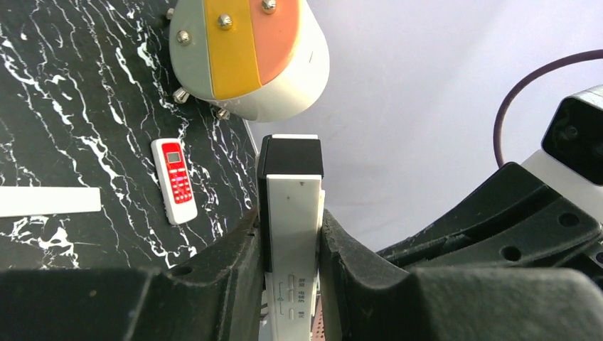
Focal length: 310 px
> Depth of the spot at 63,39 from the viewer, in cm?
I'd estimate 36.5 centimetres.
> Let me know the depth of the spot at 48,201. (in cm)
I'd say 31.7 centimetres.
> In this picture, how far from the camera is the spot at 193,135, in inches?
Close to 22.2 inches.
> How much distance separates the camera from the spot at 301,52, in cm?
46.1 centimetres.
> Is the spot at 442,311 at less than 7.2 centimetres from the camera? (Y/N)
Y.
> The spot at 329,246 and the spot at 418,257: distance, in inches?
Straight line: 3.6 inches.
